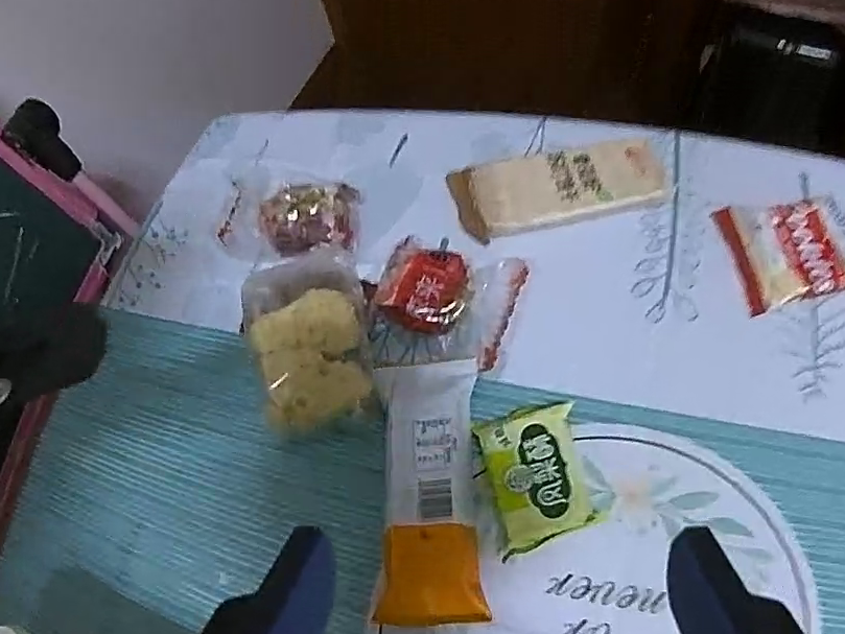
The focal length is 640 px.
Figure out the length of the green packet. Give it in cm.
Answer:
Roughly 6 cm
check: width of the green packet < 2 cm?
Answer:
Nope
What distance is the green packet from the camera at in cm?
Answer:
Roughly 28 cm
